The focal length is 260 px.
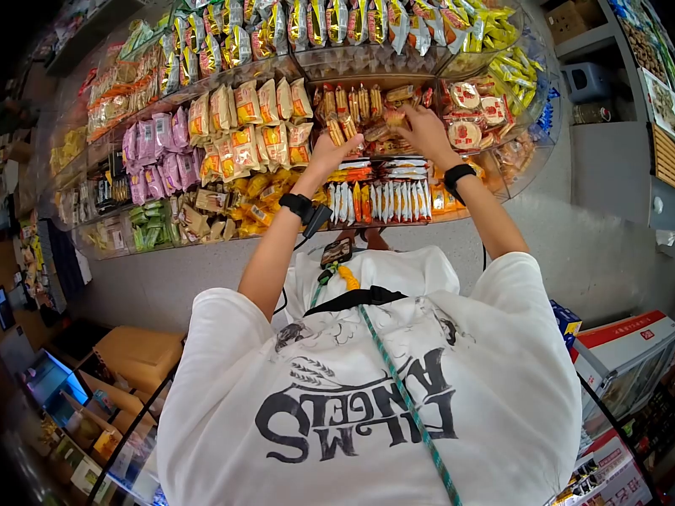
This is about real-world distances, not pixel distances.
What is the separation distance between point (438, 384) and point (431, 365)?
23 millimetres

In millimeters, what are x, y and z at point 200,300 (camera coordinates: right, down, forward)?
(-200, 66, 336)

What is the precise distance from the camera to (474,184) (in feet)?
1.337

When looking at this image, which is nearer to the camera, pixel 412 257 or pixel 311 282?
pixel 311 282

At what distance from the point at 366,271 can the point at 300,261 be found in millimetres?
197

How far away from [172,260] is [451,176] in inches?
77.39

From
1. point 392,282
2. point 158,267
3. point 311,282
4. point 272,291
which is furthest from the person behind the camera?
point 158,267

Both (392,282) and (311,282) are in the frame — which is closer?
(392,282)

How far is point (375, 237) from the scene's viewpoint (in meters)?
1.332

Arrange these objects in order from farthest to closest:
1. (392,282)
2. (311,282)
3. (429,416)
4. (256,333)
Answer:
(311,282), (392,282), (256,333), (429,416)

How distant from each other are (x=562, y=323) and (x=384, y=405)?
1.887 metres

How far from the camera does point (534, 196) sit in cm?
139.1

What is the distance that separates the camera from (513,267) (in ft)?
1.031

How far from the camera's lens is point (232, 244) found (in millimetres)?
1718

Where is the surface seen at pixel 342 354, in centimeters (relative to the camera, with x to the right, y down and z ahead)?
(0.5, 11.0, 26.9)

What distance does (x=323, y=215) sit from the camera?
1.577ft

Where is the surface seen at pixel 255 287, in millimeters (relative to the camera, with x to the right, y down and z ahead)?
(-131, 53, 400)

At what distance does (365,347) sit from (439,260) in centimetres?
34.7

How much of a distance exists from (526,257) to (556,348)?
18.6 cm

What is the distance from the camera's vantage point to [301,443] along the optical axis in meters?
0.186

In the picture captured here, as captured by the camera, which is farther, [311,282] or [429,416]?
[311,282]

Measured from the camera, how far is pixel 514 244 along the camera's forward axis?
35.3cm

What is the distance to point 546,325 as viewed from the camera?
0.210m
